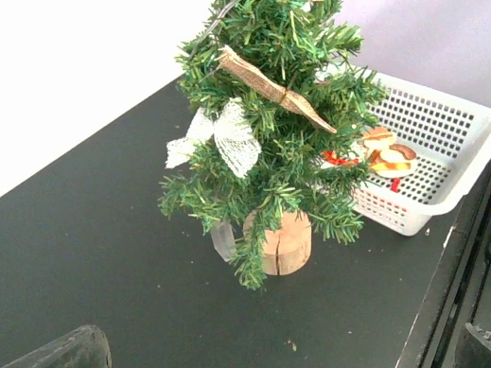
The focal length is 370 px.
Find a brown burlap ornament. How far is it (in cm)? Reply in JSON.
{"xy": [231, 62], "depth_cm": 25.7}
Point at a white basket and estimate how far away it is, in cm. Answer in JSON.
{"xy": [454, 133], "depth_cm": 61.6}
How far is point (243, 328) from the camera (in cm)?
46.8
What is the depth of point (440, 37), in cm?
74.0
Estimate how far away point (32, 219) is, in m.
0.608
